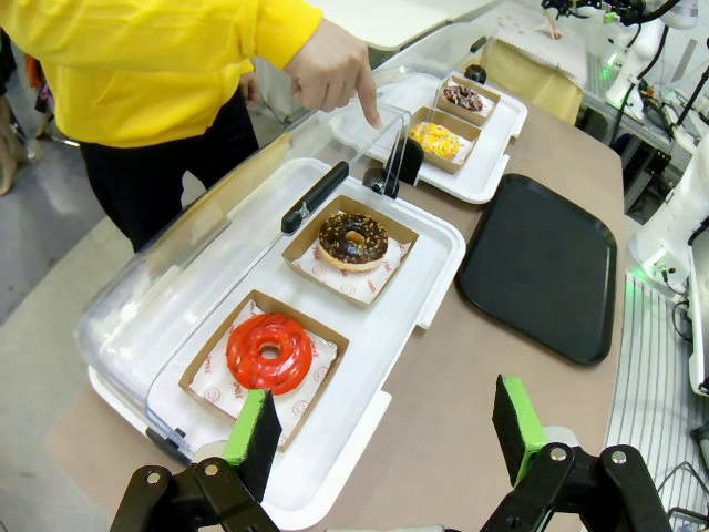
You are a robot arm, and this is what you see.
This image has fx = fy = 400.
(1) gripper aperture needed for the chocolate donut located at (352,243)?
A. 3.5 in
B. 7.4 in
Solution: A.
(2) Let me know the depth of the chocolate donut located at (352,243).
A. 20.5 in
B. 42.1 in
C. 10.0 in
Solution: A.
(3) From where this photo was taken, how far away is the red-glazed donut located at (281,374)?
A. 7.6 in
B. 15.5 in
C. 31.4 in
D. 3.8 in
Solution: B.
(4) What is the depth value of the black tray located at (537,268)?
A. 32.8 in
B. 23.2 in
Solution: B.
